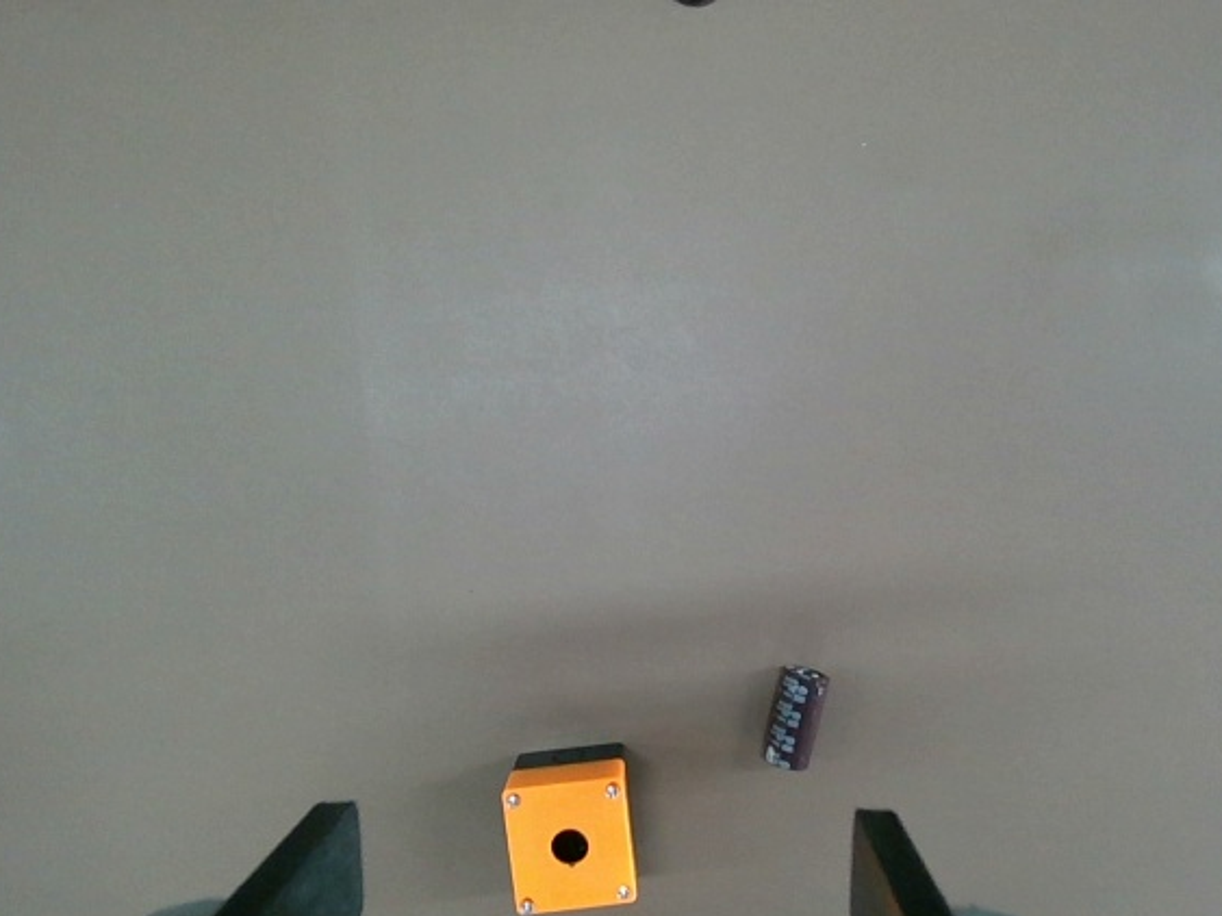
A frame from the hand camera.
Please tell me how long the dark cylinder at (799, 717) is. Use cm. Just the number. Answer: 6.5
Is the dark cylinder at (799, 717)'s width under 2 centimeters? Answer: no
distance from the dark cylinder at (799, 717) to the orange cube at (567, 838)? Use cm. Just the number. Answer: 16.1
